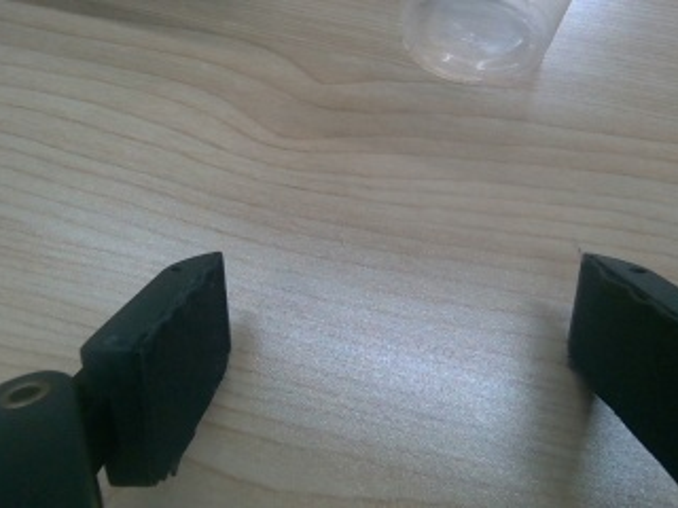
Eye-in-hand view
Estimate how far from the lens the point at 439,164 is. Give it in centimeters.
12.8 centimeters

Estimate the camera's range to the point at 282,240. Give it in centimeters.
11.8 centimeters

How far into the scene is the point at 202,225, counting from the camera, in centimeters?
12.2 centimeters

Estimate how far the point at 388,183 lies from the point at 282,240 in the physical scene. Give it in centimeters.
3.3 centimeters

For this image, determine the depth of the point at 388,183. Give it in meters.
0.126 meters

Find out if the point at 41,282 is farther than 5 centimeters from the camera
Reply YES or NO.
YES

